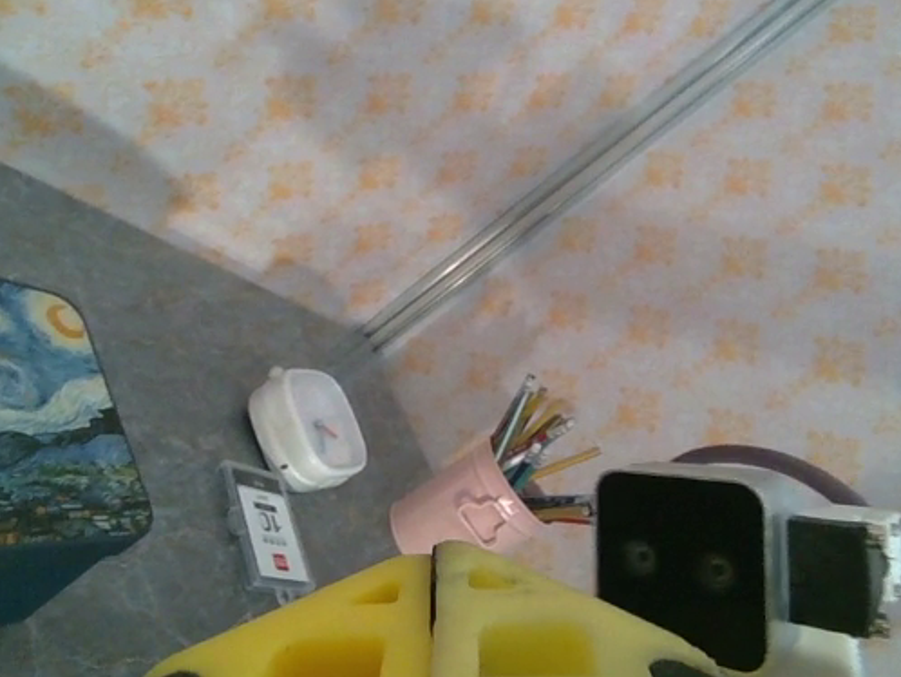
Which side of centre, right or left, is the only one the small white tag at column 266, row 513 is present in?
left
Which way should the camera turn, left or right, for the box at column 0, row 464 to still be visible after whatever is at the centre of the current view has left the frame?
left
